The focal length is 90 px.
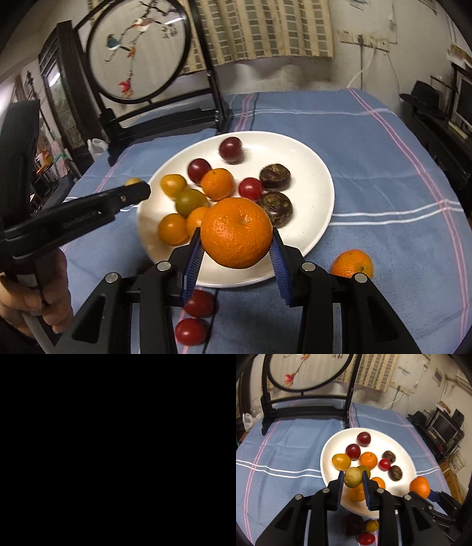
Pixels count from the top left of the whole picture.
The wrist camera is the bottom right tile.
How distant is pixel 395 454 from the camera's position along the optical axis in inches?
10.71

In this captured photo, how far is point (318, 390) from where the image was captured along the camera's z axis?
0.756 metres

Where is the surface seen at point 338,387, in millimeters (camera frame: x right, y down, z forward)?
(-153, -675, 775)

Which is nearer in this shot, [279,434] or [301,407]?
[279,434]

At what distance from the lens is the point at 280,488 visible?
0.140 meters

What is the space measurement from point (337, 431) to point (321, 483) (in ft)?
0.615

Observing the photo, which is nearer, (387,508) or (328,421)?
(387,508)

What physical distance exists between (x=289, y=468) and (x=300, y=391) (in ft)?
0.818

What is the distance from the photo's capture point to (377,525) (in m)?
0.121

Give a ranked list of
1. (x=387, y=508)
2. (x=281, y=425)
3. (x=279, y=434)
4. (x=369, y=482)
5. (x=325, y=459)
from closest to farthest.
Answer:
(x=387, y=508) < (x=369, y=482) < (x=325, y=459) < (x=279, y=434) < (x=281, y=425)

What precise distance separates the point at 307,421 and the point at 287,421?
0.304 feet

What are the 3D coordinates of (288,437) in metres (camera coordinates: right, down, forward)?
(-0.207, -0.044, 0.235)

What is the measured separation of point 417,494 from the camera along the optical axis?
0.103 metres

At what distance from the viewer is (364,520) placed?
0.462ft

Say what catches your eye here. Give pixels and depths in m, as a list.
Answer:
- dark fruit (352, 523): 0.119 m
- blue tablecloth (287, 450): 0.207 m
- small yellow-green fruit (352, 477): 0.108 m

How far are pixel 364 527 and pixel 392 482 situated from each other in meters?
0.133

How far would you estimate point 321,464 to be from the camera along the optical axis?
168 millimetres

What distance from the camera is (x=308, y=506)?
0.064 metres
